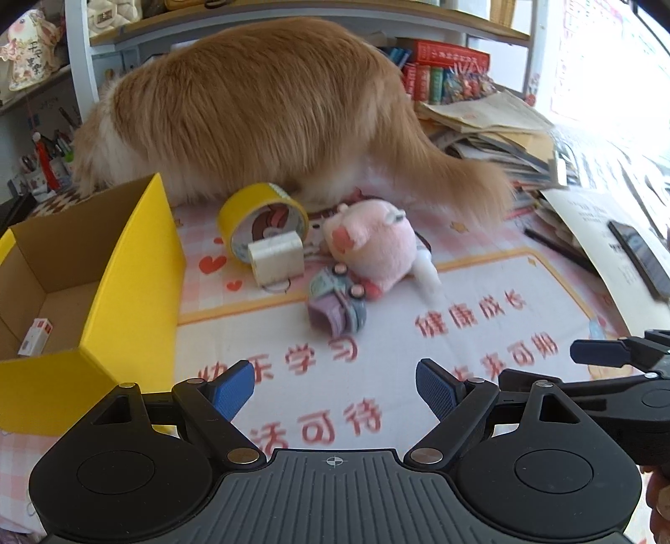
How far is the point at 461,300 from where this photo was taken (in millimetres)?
301

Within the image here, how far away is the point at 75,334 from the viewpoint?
9.90 inches

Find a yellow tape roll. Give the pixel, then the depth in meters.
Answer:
(262, 219), 0.328 meters

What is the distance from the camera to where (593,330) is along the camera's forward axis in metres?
0.27

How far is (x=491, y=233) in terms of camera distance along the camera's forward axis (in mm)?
389

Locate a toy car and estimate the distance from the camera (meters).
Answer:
[337,309], 0.247 meters

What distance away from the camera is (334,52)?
258 mm

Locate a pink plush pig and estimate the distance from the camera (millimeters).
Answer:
(373, 242), 258 millimeters

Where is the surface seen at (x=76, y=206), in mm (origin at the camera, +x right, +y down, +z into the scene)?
(-282, -89, 243)

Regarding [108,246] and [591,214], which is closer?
[108,246]

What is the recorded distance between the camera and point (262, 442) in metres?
0.20

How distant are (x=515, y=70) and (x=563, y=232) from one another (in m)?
0.48

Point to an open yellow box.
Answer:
[126, 267]

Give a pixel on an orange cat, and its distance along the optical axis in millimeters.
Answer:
(260,108), 290 millimeters

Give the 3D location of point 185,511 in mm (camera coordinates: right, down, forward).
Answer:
(-27, 40, 40)

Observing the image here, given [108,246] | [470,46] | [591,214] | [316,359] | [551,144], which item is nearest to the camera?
[316,359]

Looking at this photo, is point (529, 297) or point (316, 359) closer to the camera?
point (316, 359)

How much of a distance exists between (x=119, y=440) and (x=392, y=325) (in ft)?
0.80

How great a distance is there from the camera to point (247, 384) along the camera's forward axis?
13.0cm

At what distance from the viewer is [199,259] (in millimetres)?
341

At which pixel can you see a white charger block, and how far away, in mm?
(277, 257), 291 mm

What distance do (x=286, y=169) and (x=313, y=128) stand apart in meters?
0.06

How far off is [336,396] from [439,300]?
0.470 feet
